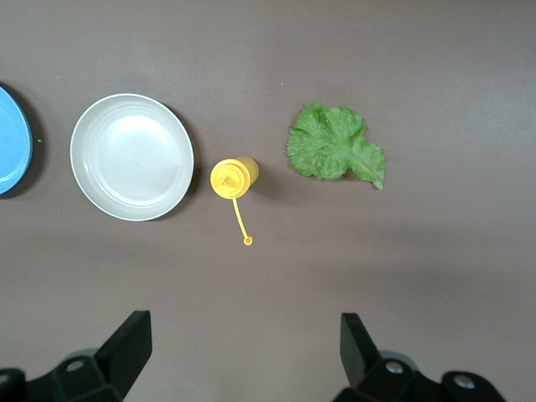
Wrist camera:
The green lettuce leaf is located 0.372 m from the end effector's fingertips.
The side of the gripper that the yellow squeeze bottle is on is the left.
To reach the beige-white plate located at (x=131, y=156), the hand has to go left.
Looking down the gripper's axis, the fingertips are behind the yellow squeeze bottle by 0.217 m.
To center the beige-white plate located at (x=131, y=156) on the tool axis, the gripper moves 0.211 m left and 0.092 m up.
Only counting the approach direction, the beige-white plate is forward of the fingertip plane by 0.375 m.
